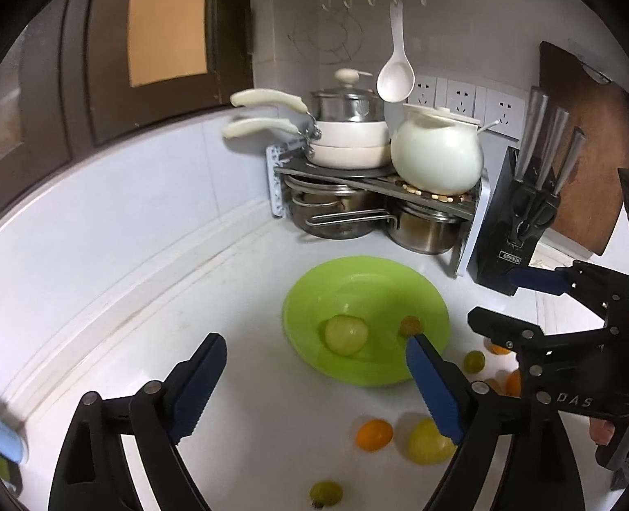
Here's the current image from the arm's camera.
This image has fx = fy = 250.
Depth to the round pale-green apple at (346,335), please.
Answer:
Around 25.9 centimetres.
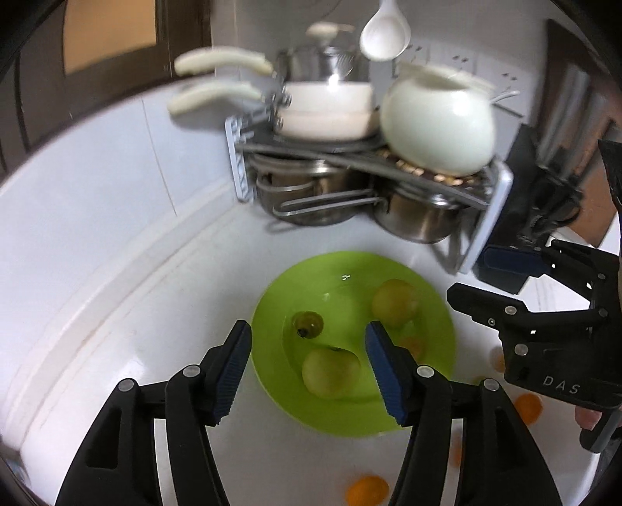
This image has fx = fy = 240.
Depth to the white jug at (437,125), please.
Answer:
Around 19.0 centimetres.
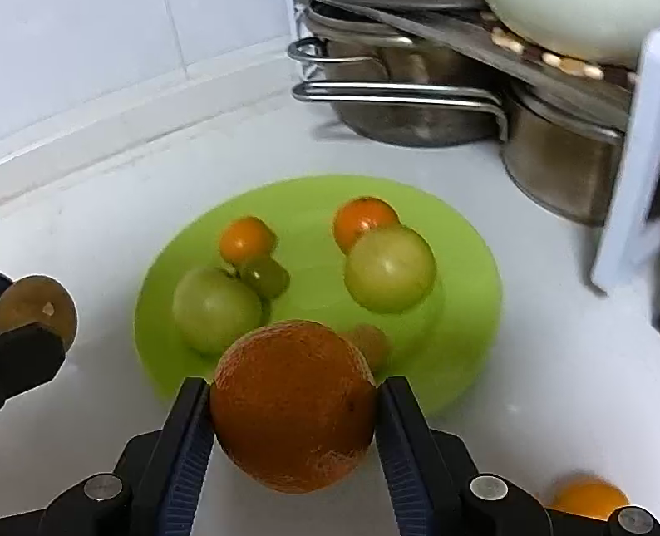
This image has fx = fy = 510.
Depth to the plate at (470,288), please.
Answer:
Around 29.2 centimetres.
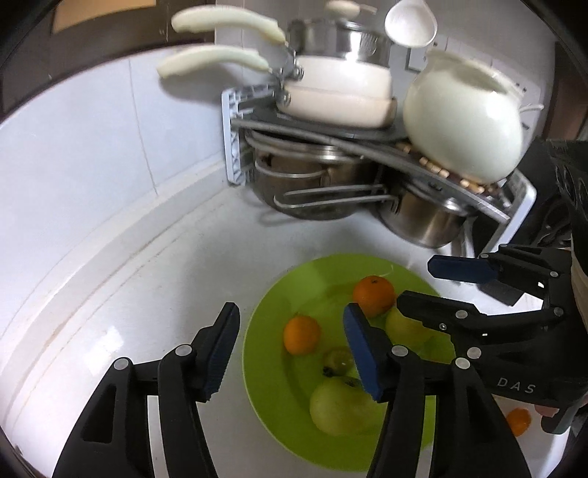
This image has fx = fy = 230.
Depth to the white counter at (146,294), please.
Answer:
Around 21.9 centimetres.
